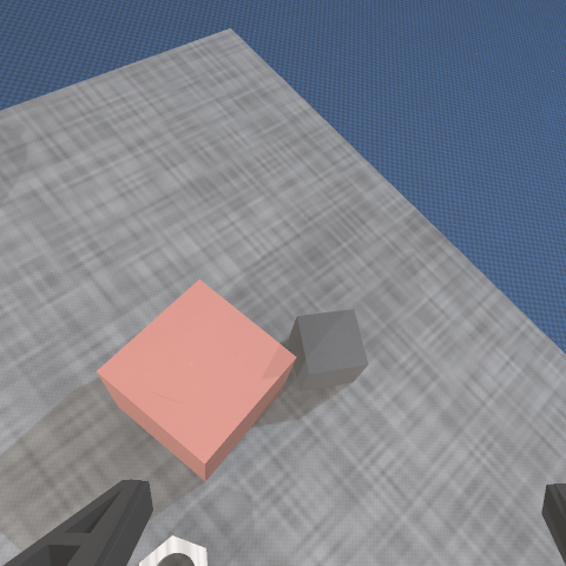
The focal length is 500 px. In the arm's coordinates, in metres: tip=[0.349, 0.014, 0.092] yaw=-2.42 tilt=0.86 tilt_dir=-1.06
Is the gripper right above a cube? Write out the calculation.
Cube: pixel (198, 377)
Where the gripper would land if lowered straight down: (296, 516)
Gap right in the picture ≈ -0.037 m
Gap up in the picture ≈ 0.034 m
Picture right, in the arm's axes = (cos(yaw), sin(yaw)) = (cos(-2.42), sin(-2.42)) = (-0.751, -0.661)
Picture up, in the arm's axes = (-sin(yaw), cos(yaw)) = (0.661, -0.751)
Move = gap right × picture right + gap up × picture up = -0.037 × (-0.751, -0.661) + 0.034 × (0.661, -0.751) = (0.050, -0.001) m
Goal = tip + move = (0.349, 0.014) + (0.050, -0.001) = (0.399, 0.013) m
Length of the move = √(0.050² + (-0.001)²) = 0.050 m
Lined up (within 0.02 m)? 0.050 ≥ 0.02, so no
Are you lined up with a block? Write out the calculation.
Block: pixel (327, 349)
Where the gripper would land if lowered straight down: (296, 516)
Gap right in the picture ≈ 0.004 m
Gap up in the picture ≈ 0.053 m
Picture right, in the arm's axes = (cos(yaw), sin(yaw)) = (cos(-2.42), sin(-2.42)) = (-0.751, -0.661)
Picture up, in the arm's axes = (-sin(yaw), cos(yaw)) = (0.661, -0.751)
Move = gap right × picture right + gap up × picture up = 0.004 × (-0.751, -0.661) + 0.053 × (0.661, -0.751) = (0.032, -0.042) m
Goal = tip + move = (0.349, 0.014) + (0.032, -0.042) = (0.381, -0.028) m
Length of the move = √(0.032² + (-0.042)²) = 0.053 m
Lined up (within 0.02 m)? 0.053 ≥ 0.02, so no
